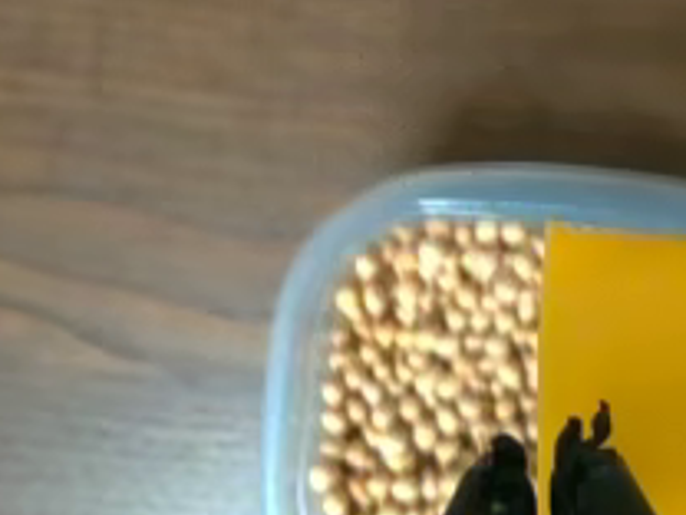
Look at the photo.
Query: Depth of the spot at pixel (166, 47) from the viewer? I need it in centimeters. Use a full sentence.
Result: The range from the camera to the spot at pixel (166, 47) is 33.6 cm.
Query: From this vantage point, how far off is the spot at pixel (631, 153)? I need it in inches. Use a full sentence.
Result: The camera sees the spot at pixel (631, 153) at a depth of 12.0 in.
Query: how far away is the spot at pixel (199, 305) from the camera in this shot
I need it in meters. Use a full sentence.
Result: The z-distance from the camera to the spot at pixel (199, 305) is 0.344 m.
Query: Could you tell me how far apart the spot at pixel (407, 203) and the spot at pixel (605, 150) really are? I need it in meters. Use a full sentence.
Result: The spot at pixel (407, 203) and the spot at pixel (605, 150) sit about 0.083 m from each other.
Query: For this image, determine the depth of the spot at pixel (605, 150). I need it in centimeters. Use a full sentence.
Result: The spot at pixel (605, 150) has a depth from the camera of 30.8 cm.
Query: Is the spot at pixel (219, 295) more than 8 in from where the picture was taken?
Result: Yep.
